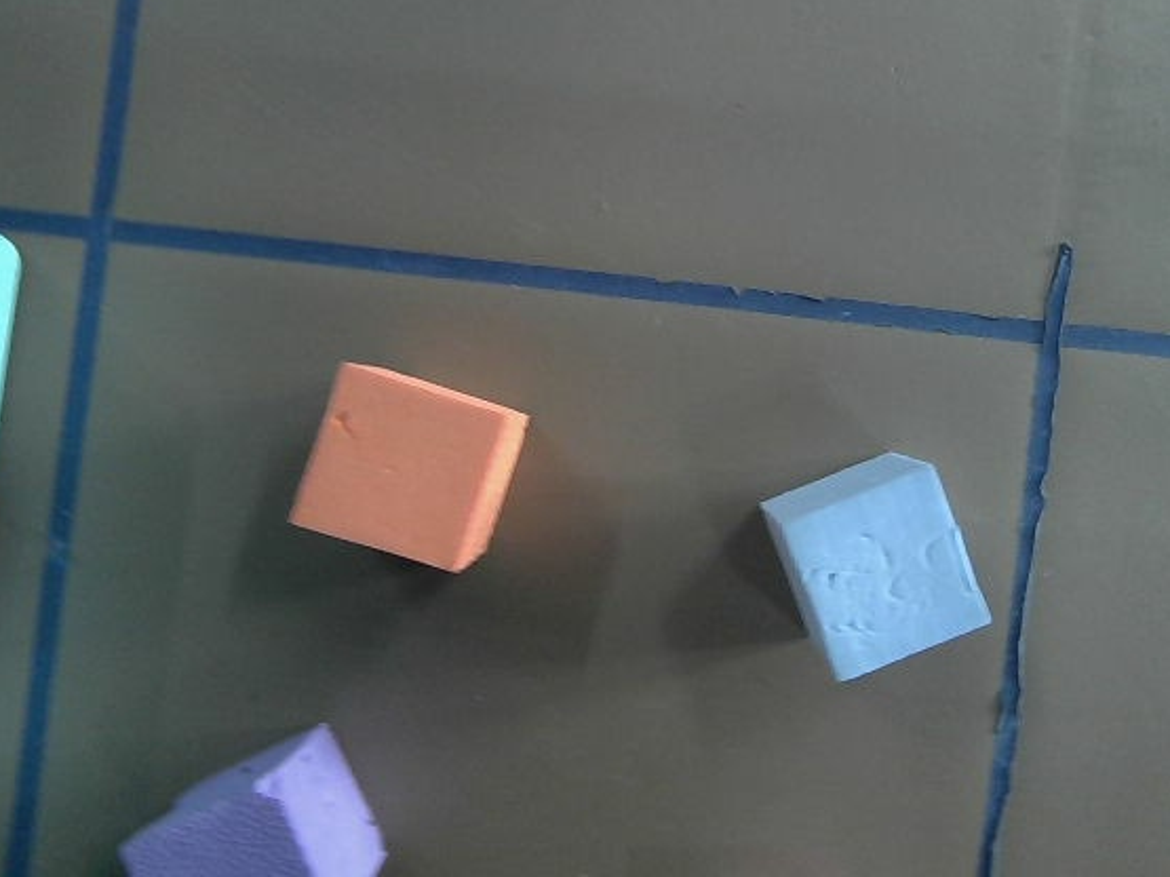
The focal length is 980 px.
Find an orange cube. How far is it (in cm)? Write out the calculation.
Location: (414, 456)
Edge pixels: (384, 548), (436, 385)
Size in the image = sqrt((436 - 384)^2 + (548 - 385)^2) = 171 px
Physical size ≈ 6.1 cm
Distance from the camera = focal length * physical size / size in the image = 980 * 6.1 / 171 = 35.0 cm
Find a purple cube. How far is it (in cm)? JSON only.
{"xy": [283, 814], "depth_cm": 34.7}
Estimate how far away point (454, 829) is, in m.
0.405
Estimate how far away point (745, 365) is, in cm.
41.1
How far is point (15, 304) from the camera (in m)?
0.404
